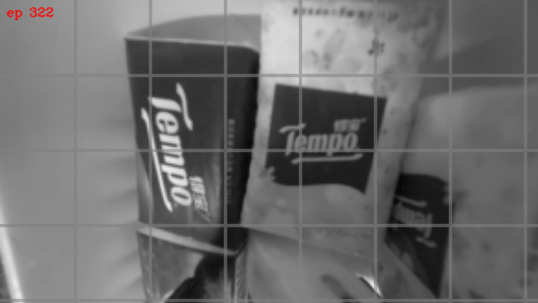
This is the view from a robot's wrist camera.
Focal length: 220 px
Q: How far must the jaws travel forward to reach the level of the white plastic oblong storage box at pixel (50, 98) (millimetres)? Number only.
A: 5
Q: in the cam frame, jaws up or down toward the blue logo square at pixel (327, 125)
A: up
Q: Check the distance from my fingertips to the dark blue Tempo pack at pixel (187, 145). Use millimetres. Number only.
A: 67
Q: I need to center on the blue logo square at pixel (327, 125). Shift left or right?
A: right
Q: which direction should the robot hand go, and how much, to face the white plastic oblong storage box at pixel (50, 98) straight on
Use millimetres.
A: 70 left and 74 up
